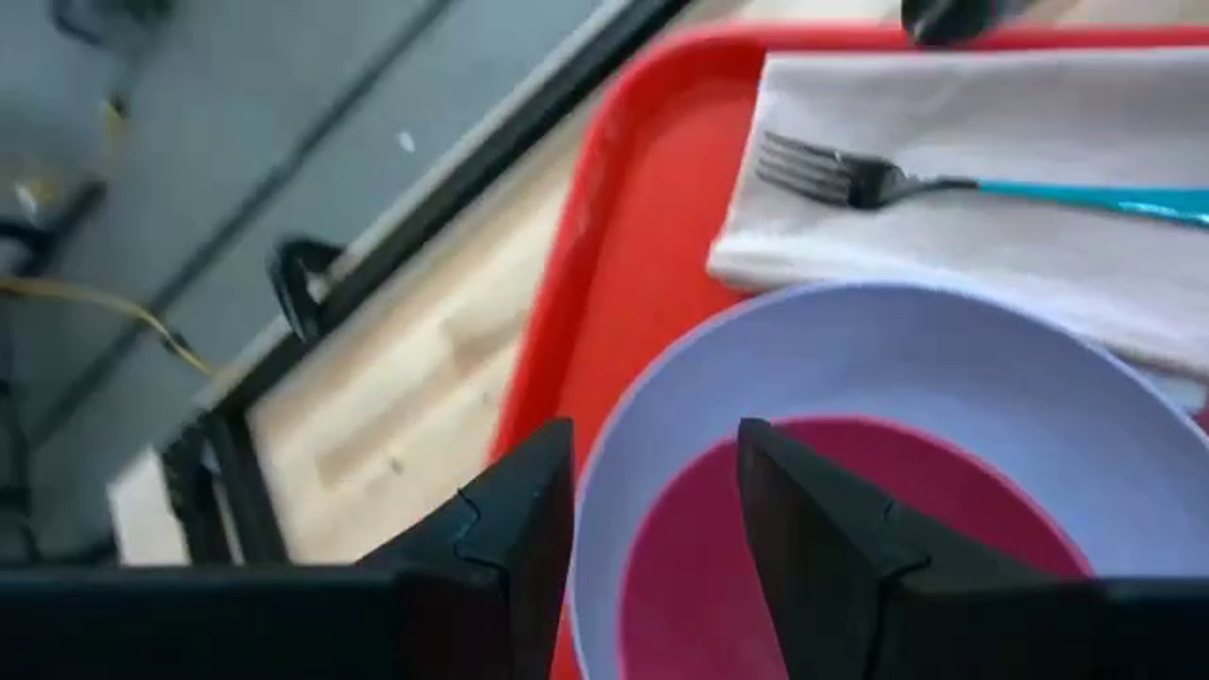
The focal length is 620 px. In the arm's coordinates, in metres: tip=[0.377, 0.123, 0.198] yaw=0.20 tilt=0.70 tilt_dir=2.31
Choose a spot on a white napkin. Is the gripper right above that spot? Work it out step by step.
White napkin: at (983, 225)
Spot straight below the gripper: (796, 476)
Error right in the picture ≈ 0.085 m
Error up in the picture ≈ 0.101 m
Picture right, in the arm's axes = (cos(yaw), sin(yaw)) = (cos(0.20), sin(0.20)) = (0.980, 0.199)
Picture up, in the arm's axes = (-sin(yaw), cos(yaw)) = (-0.199, 0.980)
Move = error right × picture right + error up × picture up = 0.085 × (0.980, 0.199) + 0.101 × (-0.199, 0.980) = (0.063, 0.116) m
Target = tip + move = (0.377, 0.123) + (0.063, 0.116) = (0.440, 0.239) m
Length of the move = √(0.063² + 0.116²) = 0.132 m
Lined up (within 0.02 m)? 0.132 ≥ 0.02, so no
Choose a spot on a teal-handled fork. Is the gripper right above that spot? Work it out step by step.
Teal-handled fork: at (852, 180)
Spot straight below the gripper: (796, 476)
Error right in the picture ≈ 0.037 m
Error up in the picture ≈ 0.131 m
Picture right, in the arm's axes = (cos(yaw), sin(yaw)) = (cos(0.20), sin(0.20)) = (0.980, 0.199)
Picture up, in the arm's axes = (-sin(yaw), cos(yaw)) = (-0.199, 0.980)
Move = error right × picture right + error up × picture up = 0.037 × (0.980, 0.199) + 0.131 × (-0.199, 0.980) = (0.010, 0.136) m
Target = tip + move = (0.377, 0.123) + (0.010, 0.136) = (0.387, 0.259) m
Length of the move = √(0.010² + 0.136²) = 0.136 m
Lined up (within 0.02 m)? 0.136 ≥ 0.02, so no
